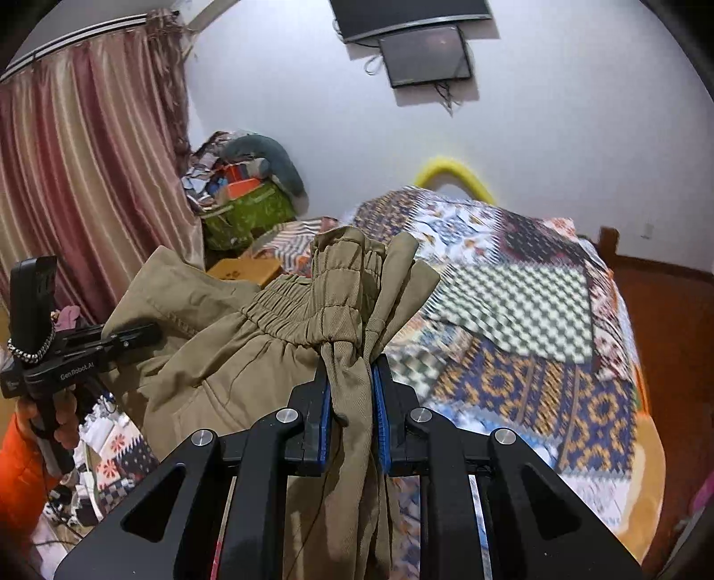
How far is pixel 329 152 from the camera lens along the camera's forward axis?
1.426m

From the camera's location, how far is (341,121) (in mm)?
1275

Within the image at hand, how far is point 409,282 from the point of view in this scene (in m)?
0.133

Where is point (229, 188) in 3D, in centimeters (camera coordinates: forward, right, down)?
(134.8, -65.9, -59.8)

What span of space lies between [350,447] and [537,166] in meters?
1.442

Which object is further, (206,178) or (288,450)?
(206,178)

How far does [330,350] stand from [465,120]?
1361 mm

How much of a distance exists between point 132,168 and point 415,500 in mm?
1953

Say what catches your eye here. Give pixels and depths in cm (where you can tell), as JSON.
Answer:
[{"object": "patchwork quilt", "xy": [512, 304], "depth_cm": 38.6}, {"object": "bunched elastic waistband", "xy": [312, 307]}, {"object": "curtain", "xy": [89, 178]}]

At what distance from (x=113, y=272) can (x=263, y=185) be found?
41.44 inches

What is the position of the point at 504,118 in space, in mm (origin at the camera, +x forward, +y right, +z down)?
(925, 714, -819)

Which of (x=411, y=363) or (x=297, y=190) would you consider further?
(x=297, y=190)

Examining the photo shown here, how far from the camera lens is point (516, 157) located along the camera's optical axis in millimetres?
1017

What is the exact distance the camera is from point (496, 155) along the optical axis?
106.1 centimetres

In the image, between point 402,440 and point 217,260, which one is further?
point 217,260

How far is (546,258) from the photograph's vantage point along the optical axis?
412 millimetres

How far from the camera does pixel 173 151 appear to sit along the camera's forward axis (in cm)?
146.7

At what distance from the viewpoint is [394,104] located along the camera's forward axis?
111.3cm
